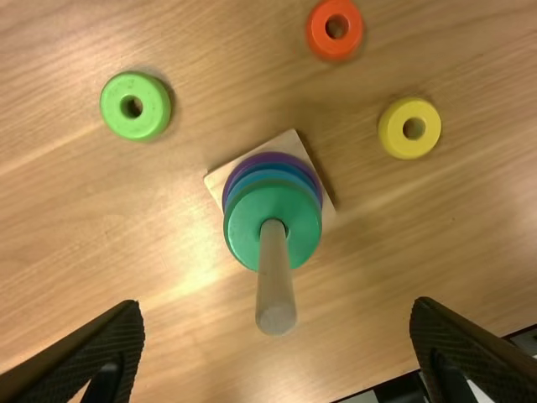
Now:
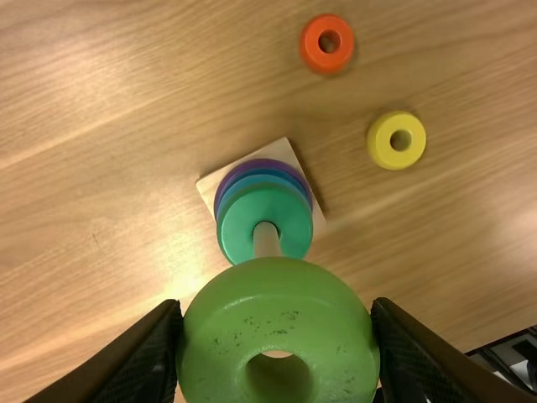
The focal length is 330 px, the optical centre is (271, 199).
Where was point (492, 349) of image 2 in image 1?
[512, 339]
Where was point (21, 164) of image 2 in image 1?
[32, 164]
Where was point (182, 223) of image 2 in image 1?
[192, 218]
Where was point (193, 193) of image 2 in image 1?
[201, 188]
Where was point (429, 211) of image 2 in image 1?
[444, 201]
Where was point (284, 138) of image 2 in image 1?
[292, 130]
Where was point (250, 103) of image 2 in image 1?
[256, 95]
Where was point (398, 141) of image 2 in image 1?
[411, 129]
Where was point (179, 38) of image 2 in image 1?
[182, 30]
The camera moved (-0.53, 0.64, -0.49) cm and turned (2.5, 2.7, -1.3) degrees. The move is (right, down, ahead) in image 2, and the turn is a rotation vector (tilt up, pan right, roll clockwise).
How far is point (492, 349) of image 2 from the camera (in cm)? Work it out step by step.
Match in image 1: (512, 339)
Lens distortion: small
With the camera's turn undone = (512, 339) rotated by (-2.5, -2.7, 1.3) degrees = (490, 357)
Shift in y = 357 - 349 = 8 px, too small to triangulate
Depth by eye ≈ 36.1 cm
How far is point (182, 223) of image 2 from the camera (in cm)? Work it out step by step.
Match in image 1: (192, 218)
Lens distortion: small
With the camera's turn undone = (192, 218) rotated by (-2.5, -2.7, 1.3) degrees = (174, 231)
Shift in x = 174 - 182 = -8 px, too small to triangulate
Depth by eye ≈ 29.1 cm
